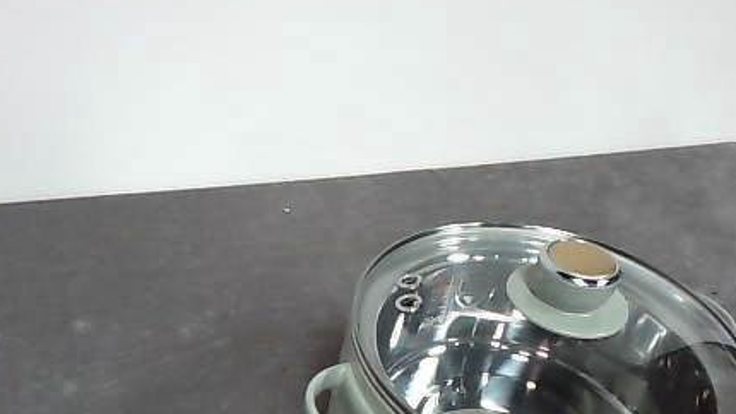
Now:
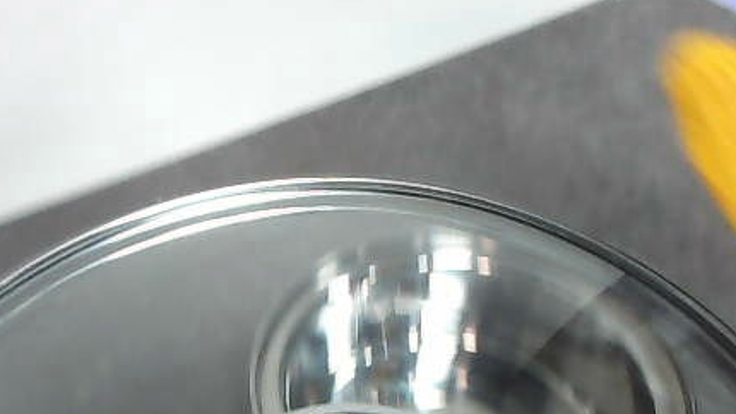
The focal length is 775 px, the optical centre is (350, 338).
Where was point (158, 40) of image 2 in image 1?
[324, 68]
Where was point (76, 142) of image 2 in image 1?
[231, 138]
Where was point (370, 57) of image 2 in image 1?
[497, 135]
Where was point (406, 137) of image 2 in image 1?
[515, 206]
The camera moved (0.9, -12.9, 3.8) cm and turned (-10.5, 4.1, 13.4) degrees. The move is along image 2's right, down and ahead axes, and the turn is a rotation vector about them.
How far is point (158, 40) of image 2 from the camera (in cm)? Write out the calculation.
Same point in image 1: (324, 68)
Lens distortion: small
Corrected for the turn = (324, 68) rotated by (10.5, -4.1, -13.4) degrees = (178, -84)
Parallax in y = -84 - 40 = -124 px
Pixels from centre = -84 - 338 = -422 px
Depth = (focal length × move down - pixels from centre × move ahead) / parallax = (775 × (-12.9) - (-422) × 3.8) / (-124) = (-9997.5 - (-1603.6)) / (-124) = -8393.9 / (-124) = 67.7 cm
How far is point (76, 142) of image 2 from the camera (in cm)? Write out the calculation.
Same point in image 1: (231, 138)
Lens distortion: small
Corrected for the turn = (231, 138) rotated by (10.5, -4.1, -13.4) degrees = (100, 17)
Parallax in y = 17 - 142 = -125 px
Pixels from centre = 17 - 338 = -321 px
Depth = (focal length × move down - pixels from centre × move ahead) / parallax = (775 × (-12.9) - (-321) × 3.8) / (-125) = (-9997.5 - (-1219.8)) / (-125) = -8777.7 / (-125) = 70.2 cm
